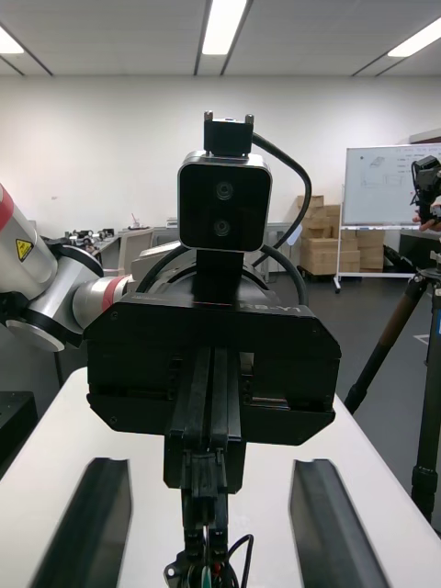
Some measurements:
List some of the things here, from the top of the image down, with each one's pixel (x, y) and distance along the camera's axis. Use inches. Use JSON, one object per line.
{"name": "whiteboard", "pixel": [378, 186], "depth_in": 164.8}
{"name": "cardboard box", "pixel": [315, 201], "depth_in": 193.7}
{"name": "black camera", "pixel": [223, 201], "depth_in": 6.4}
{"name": "cardboard box", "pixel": [331, 210], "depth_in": 189.0}
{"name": "cardboard box", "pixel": [319, 212], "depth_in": 192.2}
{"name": "cardboard box", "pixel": [313, 223], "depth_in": 194.8}
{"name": "cardboard box", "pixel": [306, 233], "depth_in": 198.6}
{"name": "cardboard box", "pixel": [345, 234], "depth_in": 182.4}
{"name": "cardboard box", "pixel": [367, 238], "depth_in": 183.5}
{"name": "beige chair", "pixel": [132, 243], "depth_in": 113.4}
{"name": "cardboard box", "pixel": [319, 243], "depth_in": 185.3}
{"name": "cardboard box", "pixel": [351, 244], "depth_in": 183.3}
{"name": "cardboard box", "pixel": [347, 256], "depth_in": 184.6}
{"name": "cardboard box", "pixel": [321, 256], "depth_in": 186.2}
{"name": "cardboard box", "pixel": [370, 257], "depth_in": 186.5}
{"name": "cardboard box", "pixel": [309, 263], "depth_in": 193.1}
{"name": "cardboard box", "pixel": [346, 266], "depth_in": 185.6}

